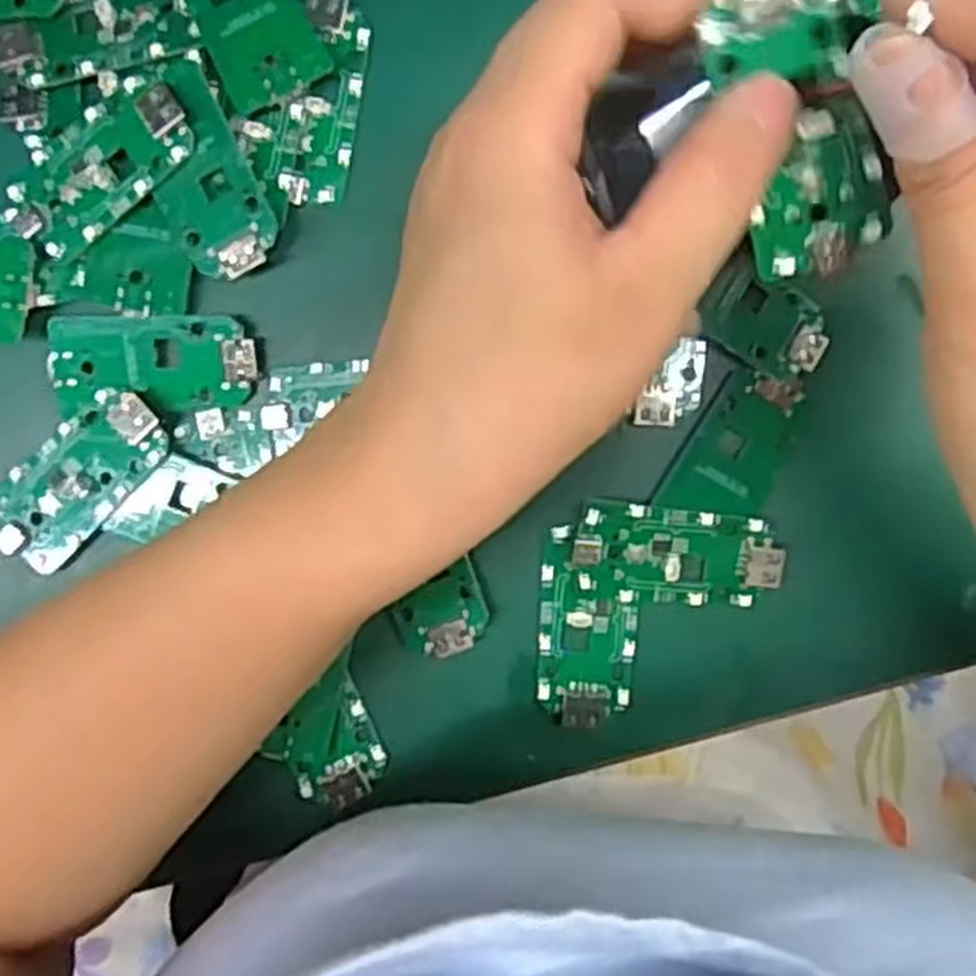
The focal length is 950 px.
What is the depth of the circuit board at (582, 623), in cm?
29.7
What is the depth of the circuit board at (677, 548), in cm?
29.4
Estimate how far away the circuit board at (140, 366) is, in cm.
29.4
